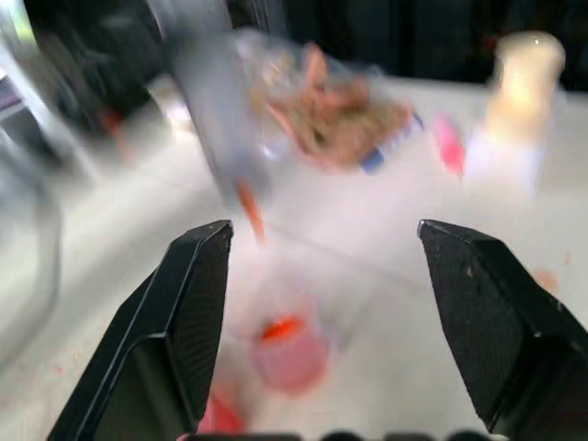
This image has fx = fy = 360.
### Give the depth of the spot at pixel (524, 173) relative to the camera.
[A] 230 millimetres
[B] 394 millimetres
B

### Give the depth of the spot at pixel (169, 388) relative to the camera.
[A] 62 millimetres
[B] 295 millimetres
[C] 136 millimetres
A

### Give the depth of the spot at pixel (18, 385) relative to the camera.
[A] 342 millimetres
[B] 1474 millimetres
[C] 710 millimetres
A

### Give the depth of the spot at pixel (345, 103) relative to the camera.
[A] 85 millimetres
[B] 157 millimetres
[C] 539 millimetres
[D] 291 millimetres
C

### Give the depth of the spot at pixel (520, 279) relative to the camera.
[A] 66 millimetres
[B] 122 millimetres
A

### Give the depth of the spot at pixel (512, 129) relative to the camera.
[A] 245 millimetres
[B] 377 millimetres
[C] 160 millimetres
B

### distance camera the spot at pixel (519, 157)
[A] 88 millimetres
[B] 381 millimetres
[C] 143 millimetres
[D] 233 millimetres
B

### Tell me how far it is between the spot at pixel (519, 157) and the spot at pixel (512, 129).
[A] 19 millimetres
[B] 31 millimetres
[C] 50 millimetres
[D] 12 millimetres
B

